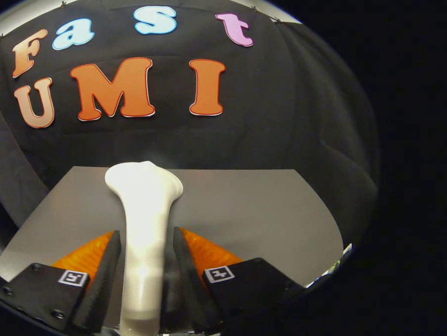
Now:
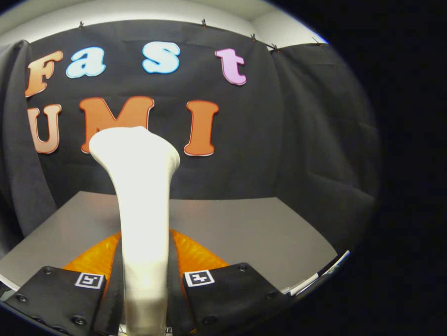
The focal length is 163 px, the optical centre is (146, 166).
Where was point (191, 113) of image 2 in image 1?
[195, 71]
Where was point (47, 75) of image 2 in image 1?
[33, 53]
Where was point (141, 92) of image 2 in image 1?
[137, 53]
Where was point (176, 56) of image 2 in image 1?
[172, 17]
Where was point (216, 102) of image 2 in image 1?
[222, 61]
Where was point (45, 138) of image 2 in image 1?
[40, 113]
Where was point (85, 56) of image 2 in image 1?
[70, 28]
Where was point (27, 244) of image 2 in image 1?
[20, 236]
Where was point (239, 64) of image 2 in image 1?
[243, 28]
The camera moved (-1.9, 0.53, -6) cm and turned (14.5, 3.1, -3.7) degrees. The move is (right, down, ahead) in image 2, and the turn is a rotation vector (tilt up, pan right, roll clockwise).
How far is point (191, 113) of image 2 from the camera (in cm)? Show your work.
Same point in image 1: (195, 71)
Lens distortion: too large to triangulate
Depth by eye ~ 76.2 cm
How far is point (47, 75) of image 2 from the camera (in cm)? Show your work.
Same point in image 1: (33, 53)
Lens distortion: too large to triangulate
Depth by eye ~ 69.2 cm
